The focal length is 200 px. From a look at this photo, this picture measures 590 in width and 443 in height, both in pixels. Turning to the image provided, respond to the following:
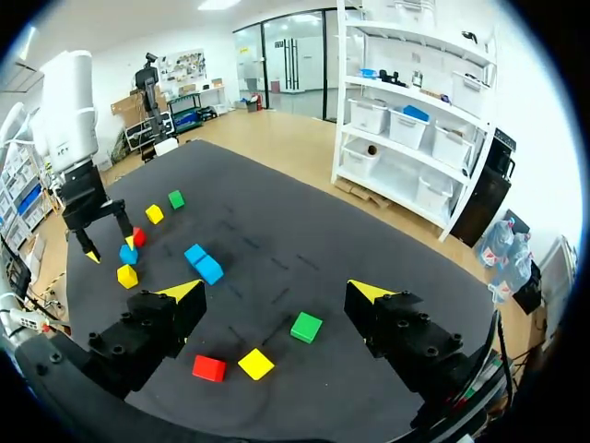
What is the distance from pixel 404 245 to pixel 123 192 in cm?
82.2

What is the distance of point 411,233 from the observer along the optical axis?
4.052 ft

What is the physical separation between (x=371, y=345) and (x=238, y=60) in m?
4.819

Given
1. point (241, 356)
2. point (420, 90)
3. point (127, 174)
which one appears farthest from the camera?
point (420, 90)

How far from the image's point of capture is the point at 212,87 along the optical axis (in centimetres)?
315.4

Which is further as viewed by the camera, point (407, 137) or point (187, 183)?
point (407, 137)

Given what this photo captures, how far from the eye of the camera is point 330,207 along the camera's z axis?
41.3 cm

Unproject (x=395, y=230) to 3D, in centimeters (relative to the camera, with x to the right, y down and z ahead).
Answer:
(23.2, 3.1, 35.4)

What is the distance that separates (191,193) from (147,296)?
459 millimetres

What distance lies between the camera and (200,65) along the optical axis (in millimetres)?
2662

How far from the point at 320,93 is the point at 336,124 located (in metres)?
0.619

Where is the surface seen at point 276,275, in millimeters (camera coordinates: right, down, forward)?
(-10, 96, 300)

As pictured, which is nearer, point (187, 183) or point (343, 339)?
point (343, 339)

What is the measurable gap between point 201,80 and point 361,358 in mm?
4231

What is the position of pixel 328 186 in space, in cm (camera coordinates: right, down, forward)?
(41.2, -25.2, 170.4)

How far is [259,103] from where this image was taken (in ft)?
11.832

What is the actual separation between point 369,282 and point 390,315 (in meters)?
0.247

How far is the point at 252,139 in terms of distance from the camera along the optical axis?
2.543 metres

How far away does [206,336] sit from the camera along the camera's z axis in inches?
8.79

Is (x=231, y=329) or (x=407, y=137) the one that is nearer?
(x=231, y=329)

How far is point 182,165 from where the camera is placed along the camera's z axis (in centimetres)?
60.1

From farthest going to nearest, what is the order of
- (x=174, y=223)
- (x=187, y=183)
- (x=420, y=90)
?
(x=420, y=90)
(x=187, y=183)
(x=174, y=223)

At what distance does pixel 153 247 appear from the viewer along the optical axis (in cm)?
34.3
